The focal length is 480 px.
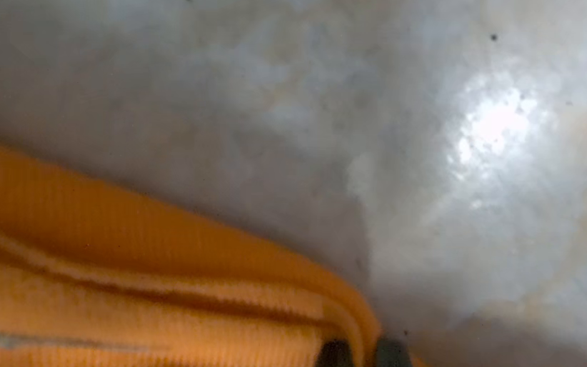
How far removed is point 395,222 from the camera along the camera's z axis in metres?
0.105

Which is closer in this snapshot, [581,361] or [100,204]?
[100,204]

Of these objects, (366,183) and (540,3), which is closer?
(540,3)

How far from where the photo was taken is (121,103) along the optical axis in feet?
0.308

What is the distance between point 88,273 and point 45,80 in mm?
34

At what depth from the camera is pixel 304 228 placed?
0.107 meters

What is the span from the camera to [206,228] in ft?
0.322

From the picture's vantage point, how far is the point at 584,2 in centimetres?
7.9

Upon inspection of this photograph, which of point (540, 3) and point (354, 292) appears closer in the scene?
point (540, 3)

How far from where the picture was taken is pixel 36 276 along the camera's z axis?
3.58 inches

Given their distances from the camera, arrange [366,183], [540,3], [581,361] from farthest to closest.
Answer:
[581,361] > [366,183] > [540,3]

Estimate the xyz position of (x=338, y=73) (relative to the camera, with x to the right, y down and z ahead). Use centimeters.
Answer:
(0.9, -2.0, 8.8)

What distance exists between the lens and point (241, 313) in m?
0.097

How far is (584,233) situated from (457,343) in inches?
1.57

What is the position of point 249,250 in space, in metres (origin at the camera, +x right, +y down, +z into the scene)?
(-0.008, 0.011, 0.099)

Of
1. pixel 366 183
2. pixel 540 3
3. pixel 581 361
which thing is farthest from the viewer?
pixel 581 361

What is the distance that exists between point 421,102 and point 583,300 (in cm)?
6.5

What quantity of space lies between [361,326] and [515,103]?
52 millimetres

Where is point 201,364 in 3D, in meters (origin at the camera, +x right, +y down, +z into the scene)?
(-0.017, 0.031, 0.099)

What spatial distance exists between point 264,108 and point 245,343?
4.1cm

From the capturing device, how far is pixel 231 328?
0.096 meters

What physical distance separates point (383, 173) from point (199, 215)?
38 mm

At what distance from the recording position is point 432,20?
82 millimetres
